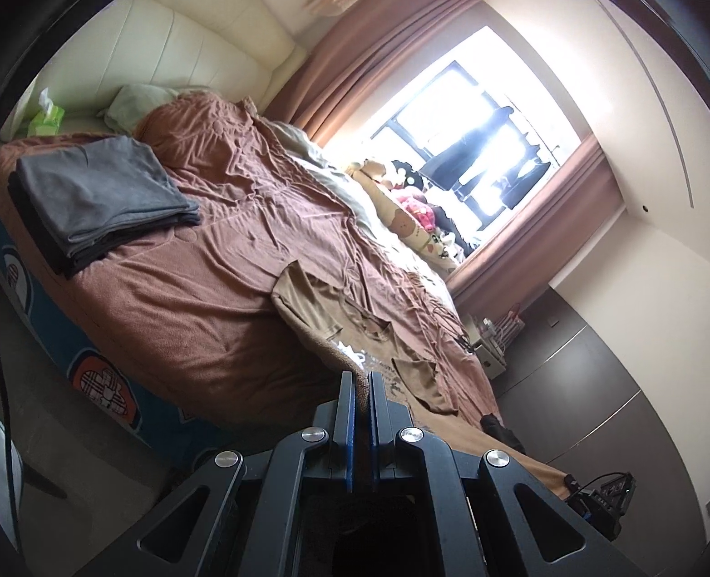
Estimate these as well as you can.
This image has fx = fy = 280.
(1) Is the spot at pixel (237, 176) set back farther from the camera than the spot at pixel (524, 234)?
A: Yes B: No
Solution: B
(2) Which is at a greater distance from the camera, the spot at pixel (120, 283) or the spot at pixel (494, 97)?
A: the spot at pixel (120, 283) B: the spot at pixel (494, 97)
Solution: B
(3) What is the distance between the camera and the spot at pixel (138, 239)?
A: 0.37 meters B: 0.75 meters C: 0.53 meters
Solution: A
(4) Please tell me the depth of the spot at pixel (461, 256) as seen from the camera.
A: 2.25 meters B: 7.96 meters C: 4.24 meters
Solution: A
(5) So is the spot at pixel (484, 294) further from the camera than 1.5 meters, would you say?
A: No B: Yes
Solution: B
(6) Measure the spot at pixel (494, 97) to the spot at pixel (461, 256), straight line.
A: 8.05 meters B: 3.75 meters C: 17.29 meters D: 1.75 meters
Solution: D
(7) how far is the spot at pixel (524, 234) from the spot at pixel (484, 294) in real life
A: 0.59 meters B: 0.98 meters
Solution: A
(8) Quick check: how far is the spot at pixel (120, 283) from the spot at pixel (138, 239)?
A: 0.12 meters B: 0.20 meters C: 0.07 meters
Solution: A
